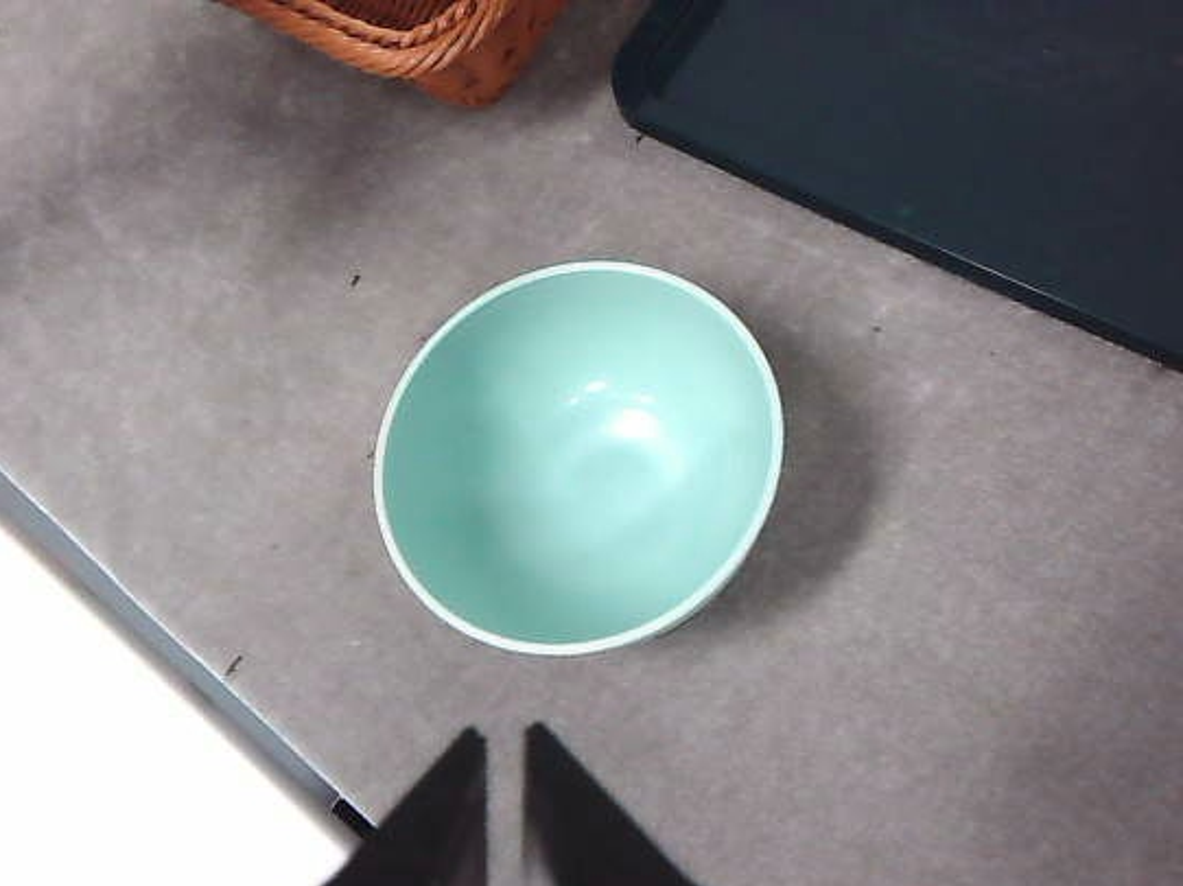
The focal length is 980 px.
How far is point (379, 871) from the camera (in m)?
0.086
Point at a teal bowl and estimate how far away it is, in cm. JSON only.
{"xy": [576, 458], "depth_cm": 33.8}
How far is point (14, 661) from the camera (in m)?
0.390
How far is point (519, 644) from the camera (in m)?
0.276
